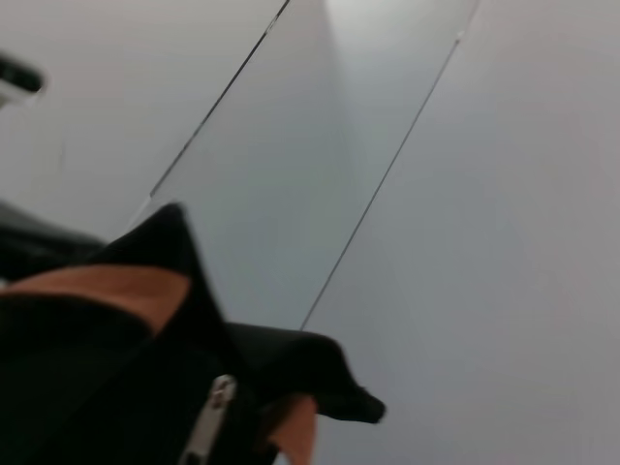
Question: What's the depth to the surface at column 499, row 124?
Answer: Roughly 0.819 m.

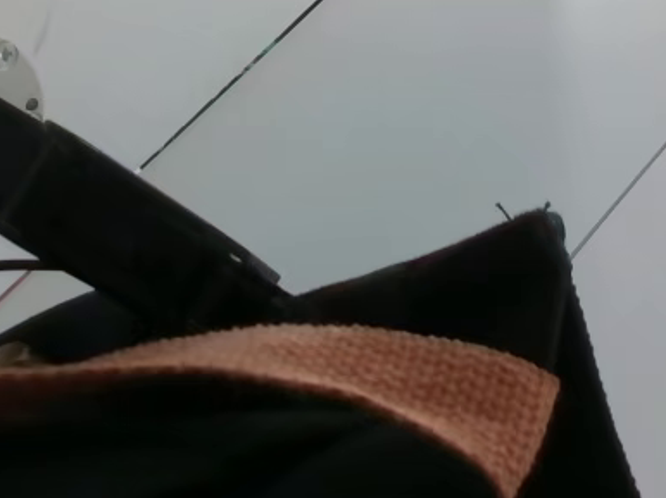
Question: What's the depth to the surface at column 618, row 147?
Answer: Roughly 0.832 m.

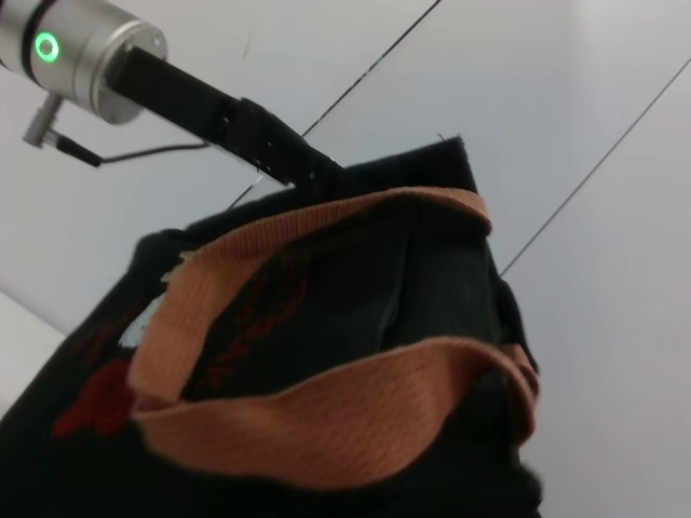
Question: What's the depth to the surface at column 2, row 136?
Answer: Roughly 0.705 m.

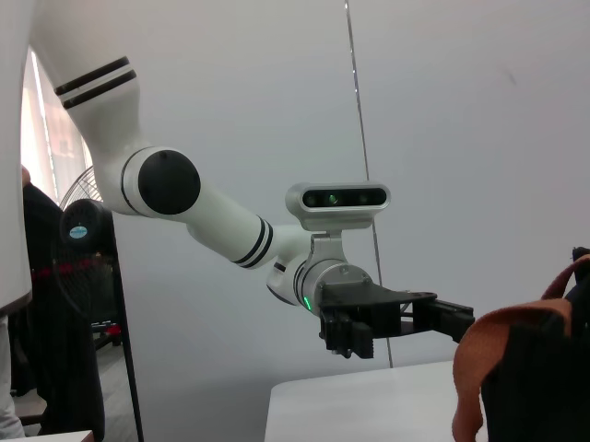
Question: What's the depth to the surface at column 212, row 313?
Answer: Roughly 0.878 m.

